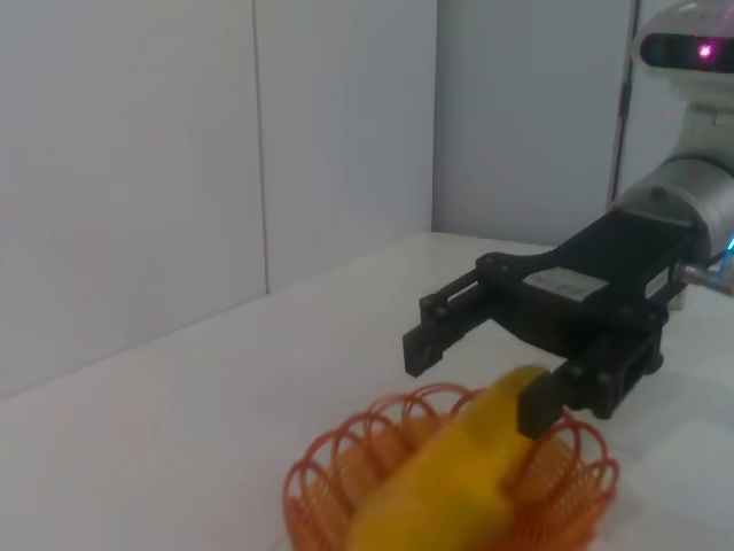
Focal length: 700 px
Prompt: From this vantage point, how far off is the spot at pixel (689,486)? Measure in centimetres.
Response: Roughly 38.6 centimeters.

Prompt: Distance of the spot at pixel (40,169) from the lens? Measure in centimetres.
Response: Roughly 48.3 centimeters.

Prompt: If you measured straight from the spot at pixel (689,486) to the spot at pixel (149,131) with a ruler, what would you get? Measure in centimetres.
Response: Roughly 44.8 centimeters.

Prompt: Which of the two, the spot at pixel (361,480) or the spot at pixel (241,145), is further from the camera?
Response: The spot at pixel (241,145).

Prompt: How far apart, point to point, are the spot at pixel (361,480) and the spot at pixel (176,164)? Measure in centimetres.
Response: Roughly 34.4 centimeters.

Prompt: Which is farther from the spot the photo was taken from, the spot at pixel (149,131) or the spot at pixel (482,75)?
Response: The spot at pixel (482,75).

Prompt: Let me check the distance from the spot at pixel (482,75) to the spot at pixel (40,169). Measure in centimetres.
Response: Roughly 61.0 centimeters.

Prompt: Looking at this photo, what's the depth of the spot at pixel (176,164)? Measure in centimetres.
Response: Roughly 58.2 centimeters.

